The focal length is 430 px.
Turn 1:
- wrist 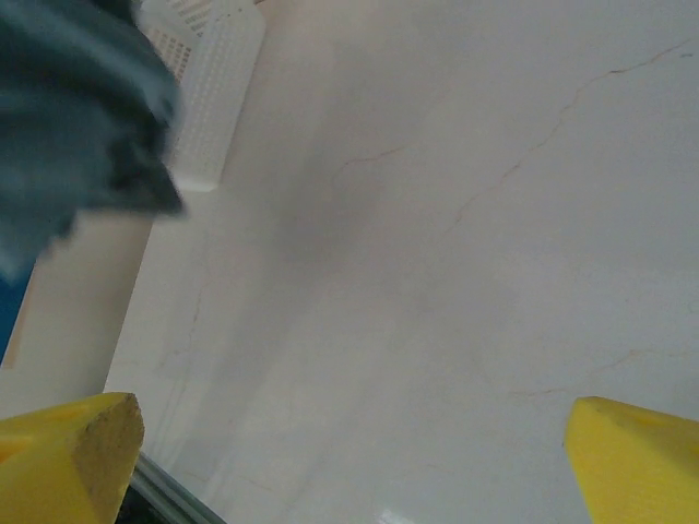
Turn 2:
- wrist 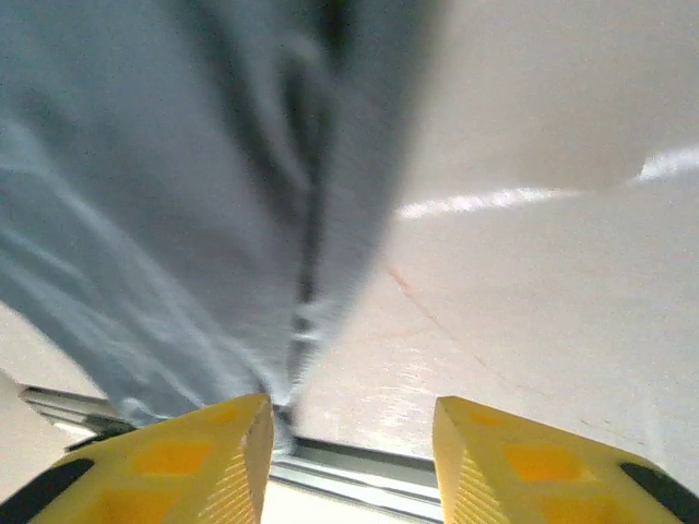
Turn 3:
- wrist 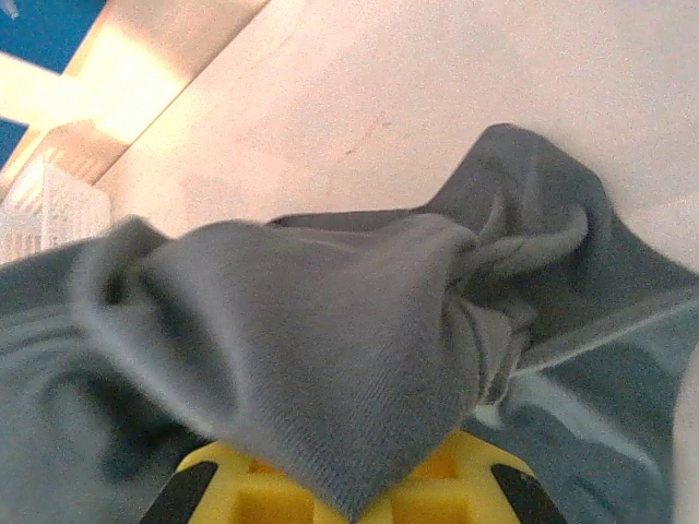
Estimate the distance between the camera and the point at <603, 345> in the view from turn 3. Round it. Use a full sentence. The estimated depth of the point at <603, 345> in the view from turn 3 from the camera is 22 centimetres.
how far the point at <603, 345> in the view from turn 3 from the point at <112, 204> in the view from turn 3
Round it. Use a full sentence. The segment joining the point at <603, 345> in the view from turn 3 and the point at <112, 204> in the view from turn 3 has a length of 71 centimetres.
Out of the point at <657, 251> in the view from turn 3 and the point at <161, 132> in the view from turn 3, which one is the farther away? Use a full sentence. Of the point at <657, 251> in the view from turn 3 and the point at <161, 132> in the view from turn 3, the one with the larger depth is the point at <161, 132> in the view from turn 3.
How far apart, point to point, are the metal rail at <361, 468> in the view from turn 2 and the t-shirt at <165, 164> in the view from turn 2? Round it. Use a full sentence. The distance of the metal rail at <361, 468> in the view from turn 2 from the t-shirt at <165, 164> in the view from turn 2 is about 21 centimetres.
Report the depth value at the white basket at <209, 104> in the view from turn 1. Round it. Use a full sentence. From the lens, the white basket at <209, 104> in the view from turn 1 is about 57 centimetres away.
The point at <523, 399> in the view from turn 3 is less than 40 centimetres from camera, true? yep
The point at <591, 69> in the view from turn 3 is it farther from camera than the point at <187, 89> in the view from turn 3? nope
